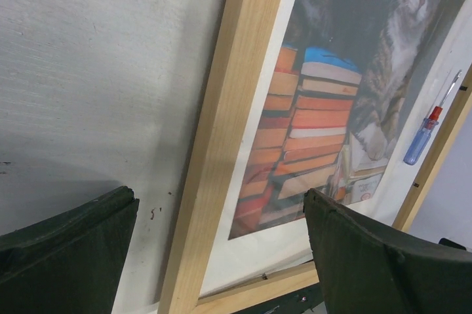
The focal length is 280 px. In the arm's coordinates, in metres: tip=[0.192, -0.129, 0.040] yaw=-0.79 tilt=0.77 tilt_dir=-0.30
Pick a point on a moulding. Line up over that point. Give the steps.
Moulding: pixel (227, 131)
Spot straight below the gripper: (191, 172)
Gap right in the picture ≈ 0.022 m
Gap up in the picture ≈ 0.022 m
Picture right, in the arm's axes = (cos(yaw), sin(yaw)) = (cos(-0.79), sin(-0.79)) = (0.704, -0.710)
Picture up, in the arm's axes = (-sin(yaw), cos(yaw)) = (0.710, 0.704)
Move = gap right · picture right + gap up · picture up = 0.022 · (0.704, -0.710) + 0.022 · (0.710, 0.704) = (0.031, 0.000) m
Target = tip + move = (0.192, -0.129) + (0.031, 0.000) = (0.223, -0.129) m
Distance to move = √(0.031² + 0.000²) = 0.031 m
Lined up before moving (within 0.02 m)? 0.031 ≥ 0.02, so no
